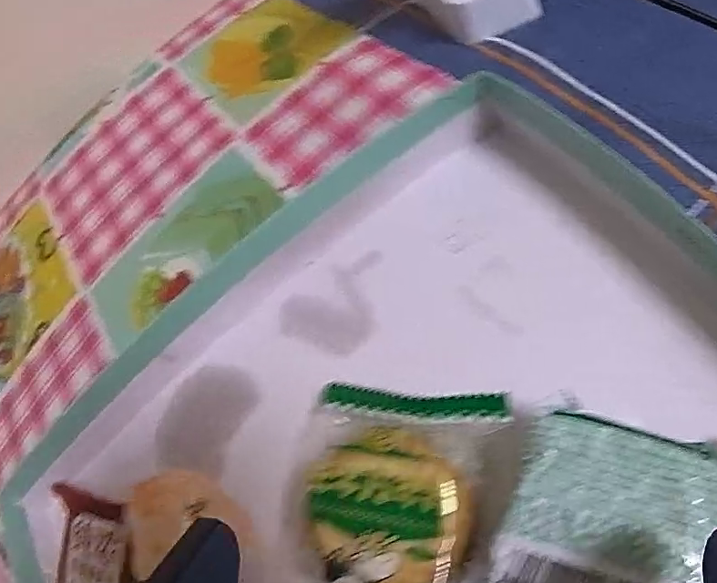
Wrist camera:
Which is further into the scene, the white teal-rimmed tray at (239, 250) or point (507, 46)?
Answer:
Point (507, 46).
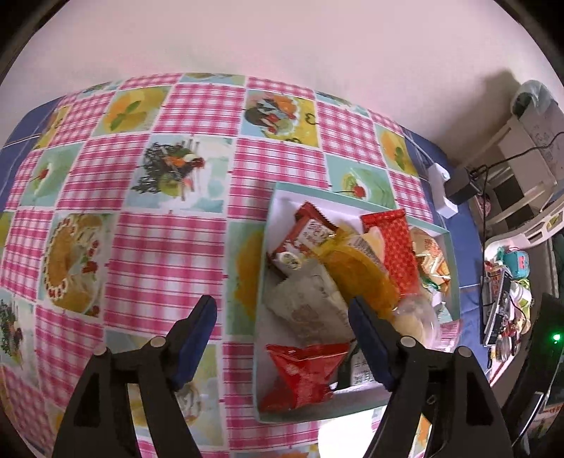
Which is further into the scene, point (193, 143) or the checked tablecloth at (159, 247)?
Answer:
Point (193, 143).
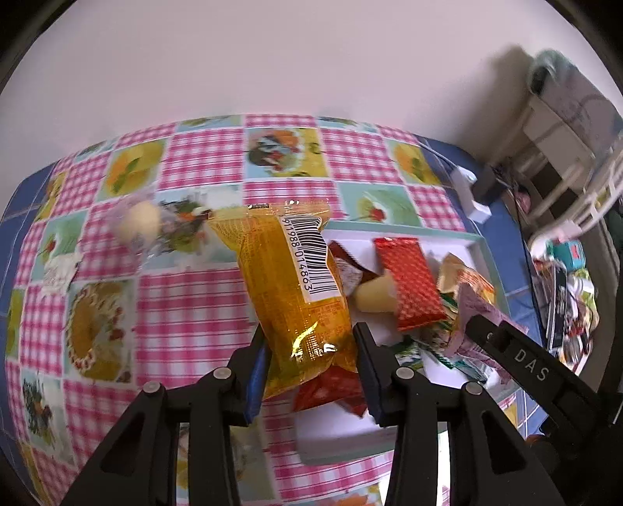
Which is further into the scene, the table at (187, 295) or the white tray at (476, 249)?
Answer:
The white tray.
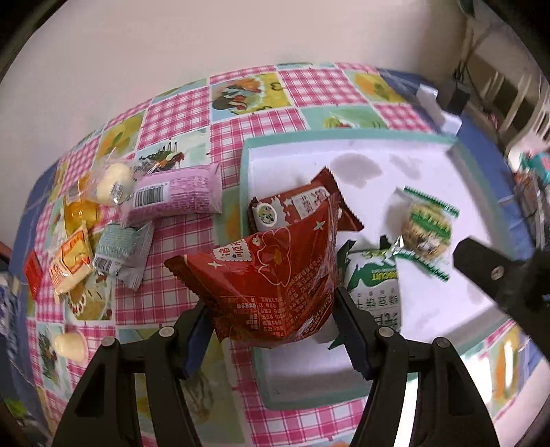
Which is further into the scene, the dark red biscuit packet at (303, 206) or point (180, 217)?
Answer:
Point (180, 217).
